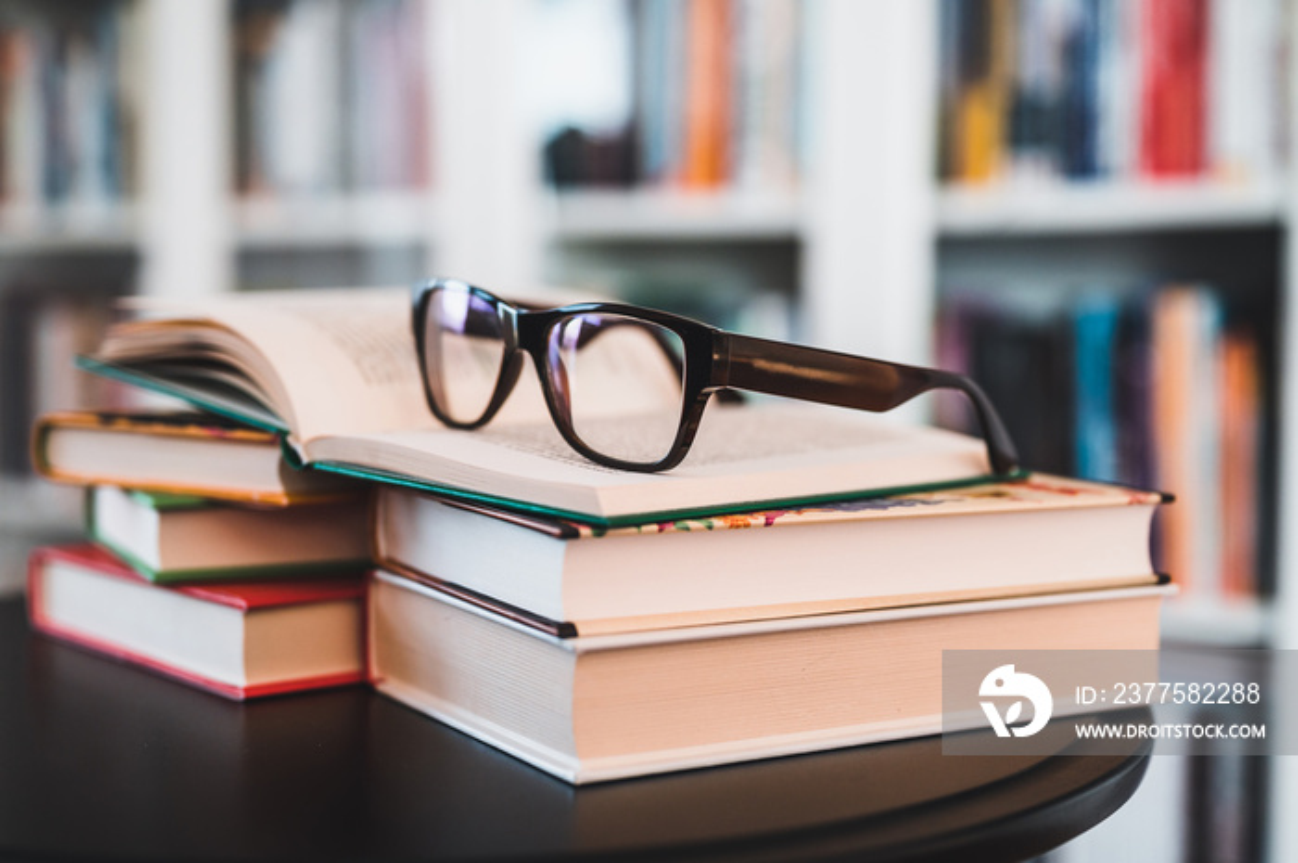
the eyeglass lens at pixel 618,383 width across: 6 cm
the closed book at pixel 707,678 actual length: 21 cm
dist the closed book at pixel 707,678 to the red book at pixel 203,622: 17 cm
